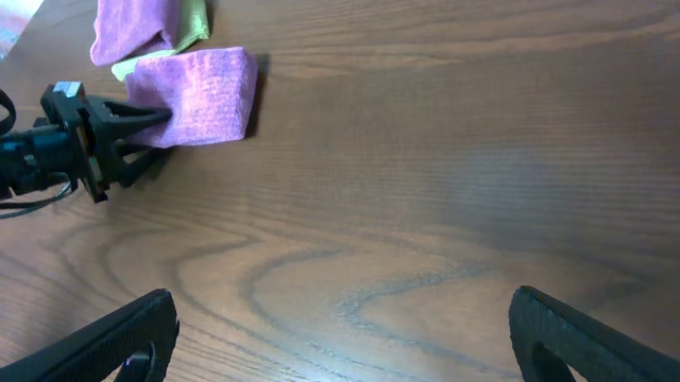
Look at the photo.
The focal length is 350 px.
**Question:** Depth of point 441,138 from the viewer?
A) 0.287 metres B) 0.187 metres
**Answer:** A

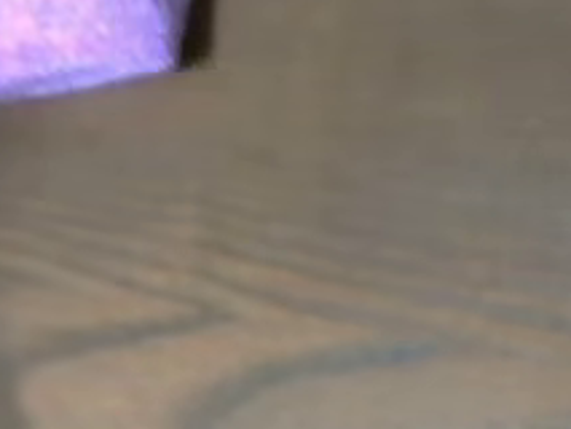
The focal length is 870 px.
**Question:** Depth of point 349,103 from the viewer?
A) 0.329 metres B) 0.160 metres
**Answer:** A

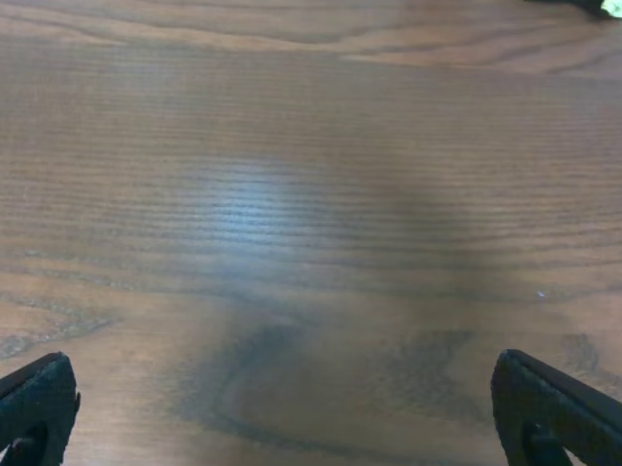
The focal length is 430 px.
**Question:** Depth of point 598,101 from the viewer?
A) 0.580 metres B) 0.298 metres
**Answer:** B

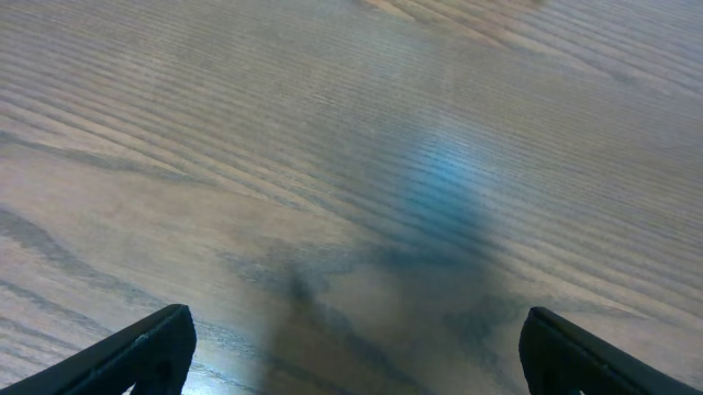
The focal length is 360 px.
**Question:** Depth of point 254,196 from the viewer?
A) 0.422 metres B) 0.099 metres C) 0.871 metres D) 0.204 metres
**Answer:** D

